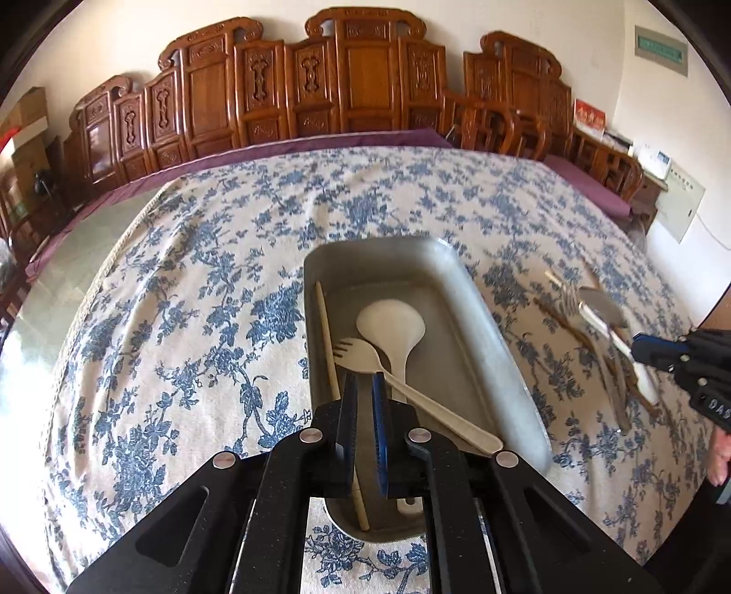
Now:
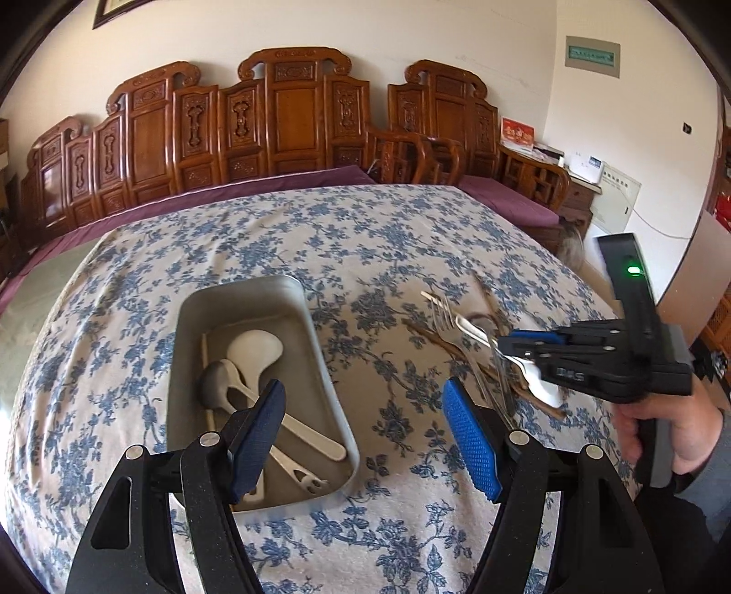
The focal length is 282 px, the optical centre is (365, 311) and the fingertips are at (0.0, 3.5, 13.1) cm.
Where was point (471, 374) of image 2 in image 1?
[596, 365]
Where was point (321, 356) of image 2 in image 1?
[492, 335]
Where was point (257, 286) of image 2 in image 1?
[392, 245]
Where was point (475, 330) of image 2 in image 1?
[596, 319]
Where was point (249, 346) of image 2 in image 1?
[394, 318]
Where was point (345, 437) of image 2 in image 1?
[514, 431]
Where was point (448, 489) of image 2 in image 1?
[581, 478]
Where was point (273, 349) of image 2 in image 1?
[417, 323]
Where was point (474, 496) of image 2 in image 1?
[597, 484]
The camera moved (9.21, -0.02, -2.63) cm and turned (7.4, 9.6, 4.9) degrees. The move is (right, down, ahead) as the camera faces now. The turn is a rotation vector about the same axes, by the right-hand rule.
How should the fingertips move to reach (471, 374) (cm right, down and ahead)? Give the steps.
Same point in image 1: (596, 365)
Lens distortion: too large to triangulate
Estimated depth ~ 26.1 cm
Right of the camera ~ 10.6 cm
Down from the camera ~ 6.3 cm
From the fingertips = (right, down, depth) - fingertips = (10.6, 6.3, 26.1) - (0.0, 3.5, 13.1) = (10.6, 2.8, 13.0) cm
Between the fingers? no
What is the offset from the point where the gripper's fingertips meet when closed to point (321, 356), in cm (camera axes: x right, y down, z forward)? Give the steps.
Same point in image 1: (492, 335)
Lens distortion: too large to triangulate
Estimated depth ~ 20.6 cm
Right of the camera = (x - centre x) * depth / focal length = (321 - 365) * 20.6 / 282 = -3.2 cm
Down from the camera = (y - centre y) * depth / focal length = (356 - 311) * 20.6 / 282 = 3.3 cm
From the fingertips = (right, down, depth) - fingertips = (-3.2, 3.3, 20.6) - (0.0, 3.5, 13.1) = (-3.2, -0.2, 7.5) cm
Between the fingers? no
